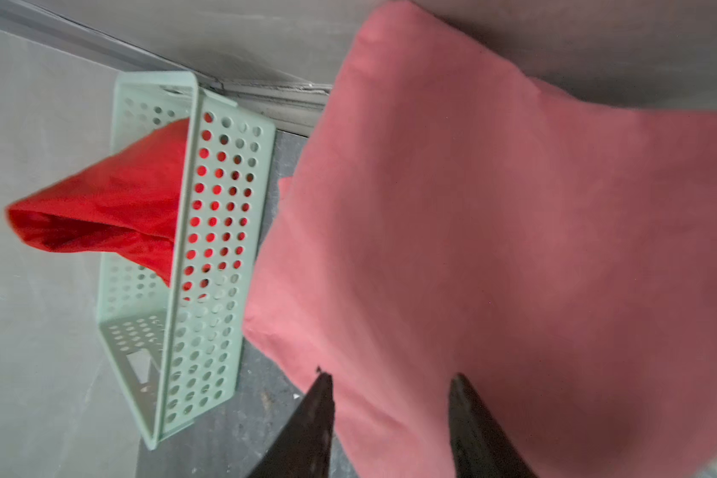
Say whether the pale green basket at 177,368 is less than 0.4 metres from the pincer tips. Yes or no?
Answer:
yes
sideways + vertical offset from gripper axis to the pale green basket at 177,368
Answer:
left: 0.208 metres, down: 0.160 metres
